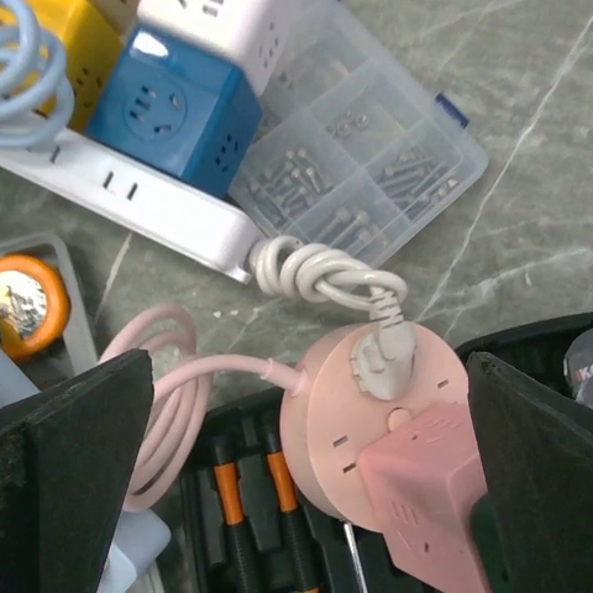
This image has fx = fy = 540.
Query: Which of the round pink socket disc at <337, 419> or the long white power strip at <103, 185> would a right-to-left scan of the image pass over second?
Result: The long white power strip
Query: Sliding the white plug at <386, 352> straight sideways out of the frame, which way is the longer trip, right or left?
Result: Left
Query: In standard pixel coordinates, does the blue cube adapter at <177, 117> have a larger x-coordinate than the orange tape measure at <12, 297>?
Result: Yes
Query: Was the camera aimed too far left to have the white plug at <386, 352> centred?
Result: Yes
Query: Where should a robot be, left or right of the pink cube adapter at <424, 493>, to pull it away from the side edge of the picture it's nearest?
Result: Left
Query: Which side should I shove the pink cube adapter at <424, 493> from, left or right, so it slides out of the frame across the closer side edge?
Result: Left
